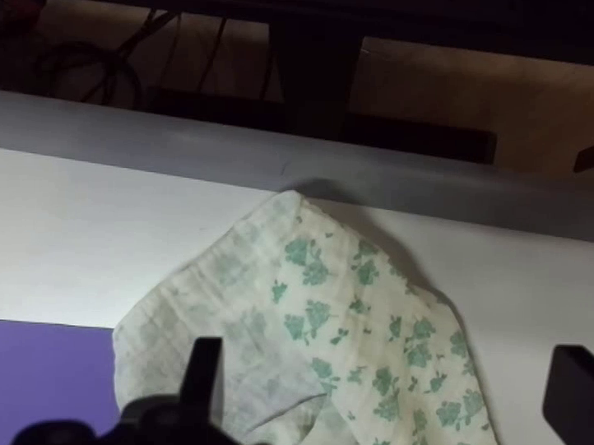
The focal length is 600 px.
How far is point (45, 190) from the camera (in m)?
0.353
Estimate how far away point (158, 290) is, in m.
0.331
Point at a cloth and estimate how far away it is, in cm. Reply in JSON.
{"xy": [355, 387], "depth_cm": 29.9}
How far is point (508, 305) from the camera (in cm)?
34.3
